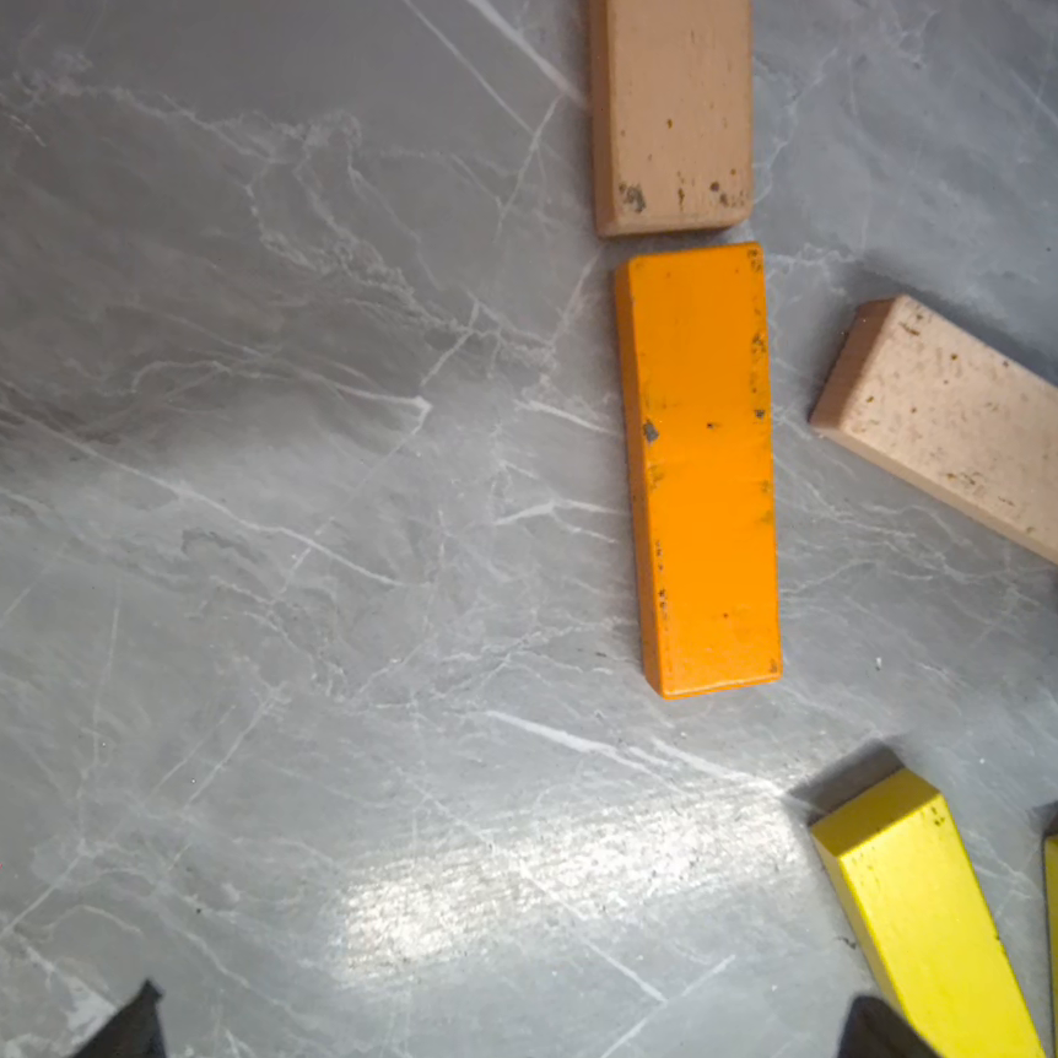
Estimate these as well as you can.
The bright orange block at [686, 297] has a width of 30 millimeters.
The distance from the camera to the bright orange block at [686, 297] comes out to 164 millimeters.
